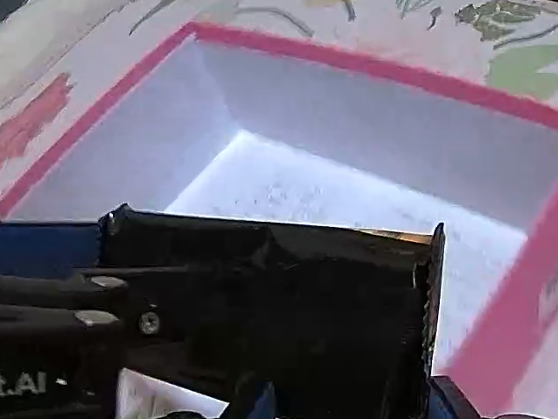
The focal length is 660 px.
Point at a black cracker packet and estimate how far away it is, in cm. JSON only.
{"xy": [326, 312], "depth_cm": 14.0}
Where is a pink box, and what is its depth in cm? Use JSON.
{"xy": [229, 122], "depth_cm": 49.5}
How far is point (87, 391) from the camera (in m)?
0.11
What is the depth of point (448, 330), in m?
0.36
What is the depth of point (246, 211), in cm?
45.3
